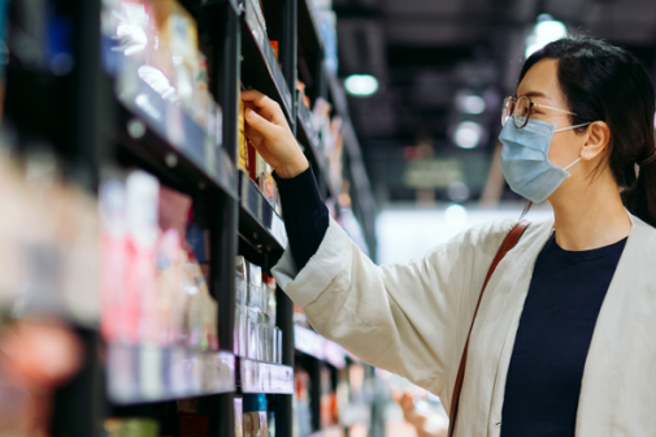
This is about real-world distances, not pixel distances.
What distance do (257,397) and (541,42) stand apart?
6.25 m

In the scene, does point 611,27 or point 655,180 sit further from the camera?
point 611,27

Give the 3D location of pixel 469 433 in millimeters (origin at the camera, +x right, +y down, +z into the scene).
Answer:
(287, 436, 2199)

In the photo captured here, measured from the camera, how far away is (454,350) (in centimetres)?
245

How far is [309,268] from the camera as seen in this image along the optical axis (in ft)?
7.42

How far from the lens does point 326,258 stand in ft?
7.43

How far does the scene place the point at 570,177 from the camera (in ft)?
7.58

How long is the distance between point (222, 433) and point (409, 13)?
24.3 feet

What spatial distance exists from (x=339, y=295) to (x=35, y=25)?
130 centimetres

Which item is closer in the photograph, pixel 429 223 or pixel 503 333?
pixel 503 333

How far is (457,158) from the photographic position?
1101 centimetres

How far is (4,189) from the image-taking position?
947 mm

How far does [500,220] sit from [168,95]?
1.25 meters

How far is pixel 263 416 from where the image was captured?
2.48m

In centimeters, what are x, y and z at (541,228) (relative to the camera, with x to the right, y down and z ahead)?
(48, 2, 246)

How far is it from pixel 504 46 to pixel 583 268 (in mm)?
7269

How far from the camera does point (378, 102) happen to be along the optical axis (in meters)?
11.4

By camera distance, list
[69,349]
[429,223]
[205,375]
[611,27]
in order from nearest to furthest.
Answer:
[69,349] → [205,375] → [611,27] → [429,223]

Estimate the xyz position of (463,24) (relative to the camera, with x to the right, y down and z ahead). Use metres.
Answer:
(1.14, -1.63, 9.17)

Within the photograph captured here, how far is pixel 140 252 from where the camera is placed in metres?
1.39

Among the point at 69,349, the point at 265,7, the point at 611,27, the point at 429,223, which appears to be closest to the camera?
the point at 69,349

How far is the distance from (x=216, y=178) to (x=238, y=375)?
1.54 feet
